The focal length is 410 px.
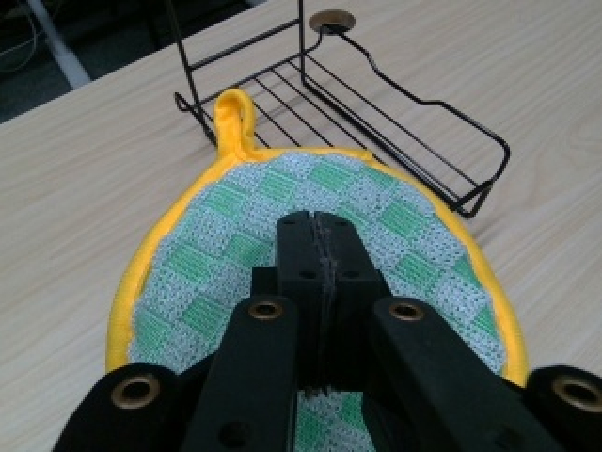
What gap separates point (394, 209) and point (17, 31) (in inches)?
79.46

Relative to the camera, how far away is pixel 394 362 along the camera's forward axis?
6.5 centimetres

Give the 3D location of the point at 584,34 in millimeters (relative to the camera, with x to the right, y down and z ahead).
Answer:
(275, -186, 412)

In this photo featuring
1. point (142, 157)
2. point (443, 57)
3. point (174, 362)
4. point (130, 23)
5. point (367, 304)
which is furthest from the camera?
point (130, 23)

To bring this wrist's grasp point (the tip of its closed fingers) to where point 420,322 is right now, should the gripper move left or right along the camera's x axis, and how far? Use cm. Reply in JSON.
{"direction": "right", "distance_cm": 1.7}

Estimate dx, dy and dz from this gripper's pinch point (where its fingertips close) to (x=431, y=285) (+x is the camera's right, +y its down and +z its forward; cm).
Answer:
(3.8, 1.1, 1.7)

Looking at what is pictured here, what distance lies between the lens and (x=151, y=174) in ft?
1.09

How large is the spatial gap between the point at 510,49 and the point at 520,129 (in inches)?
4.31

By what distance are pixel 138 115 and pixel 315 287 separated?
0.35 meters

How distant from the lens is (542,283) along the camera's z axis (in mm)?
269

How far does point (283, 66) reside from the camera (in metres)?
0.40

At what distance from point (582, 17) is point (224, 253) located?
1.567 ft

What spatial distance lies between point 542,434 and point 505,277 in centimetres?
24.6

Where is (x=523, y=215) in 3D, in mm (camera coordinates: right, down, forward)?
(158, -7, 298)

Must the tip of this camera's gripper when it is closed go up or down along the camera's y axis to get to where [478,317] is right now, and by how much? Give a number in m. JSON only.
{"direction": "down", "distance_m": 0.019}

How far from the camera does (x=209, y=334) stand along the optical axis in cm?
11.7

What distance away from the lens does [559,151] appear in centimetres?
33.0

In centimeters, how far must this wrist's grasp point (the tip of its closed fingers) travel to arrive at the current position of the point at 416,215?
5.5

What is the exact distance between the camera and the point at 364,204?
0.15 metres

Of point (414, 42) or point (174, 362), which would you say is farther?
point (414, 42)

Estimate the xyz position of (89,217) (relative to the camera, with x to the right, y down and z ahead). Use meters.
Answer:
(-0.165, -0.007, 0.309)

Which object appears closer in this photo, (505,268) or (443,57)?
(505,268)

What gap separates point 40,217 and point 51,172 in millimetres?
47

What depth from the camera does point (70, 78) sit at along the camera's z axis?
1364 mm

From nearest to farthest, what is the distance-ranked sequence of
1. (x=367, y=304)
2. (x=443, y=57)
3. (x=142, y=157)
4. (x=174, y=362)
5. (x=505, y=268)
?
(x=367, y=304)
(x=174, y=362)
(x=505, y=268)
(x=142, y=157)
(x=443, y=57)

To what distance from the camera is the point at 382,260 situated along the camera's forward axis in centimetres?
13.9

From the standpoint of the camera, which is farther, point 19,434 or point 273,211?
point 19,434
